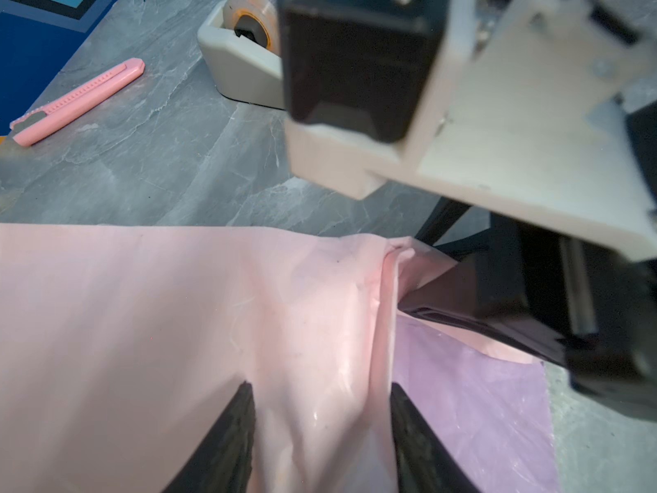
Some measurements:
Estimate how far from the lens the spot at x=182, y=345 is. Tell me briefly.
It's about 11 centimetres away.
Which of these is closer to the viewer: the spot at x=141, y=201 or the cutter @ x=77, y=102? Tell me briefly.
Going with the spot at x=141, y=201.
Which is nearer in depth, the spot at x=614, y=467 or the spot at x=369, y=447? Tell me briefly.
It's the spot at x=369, y=447.
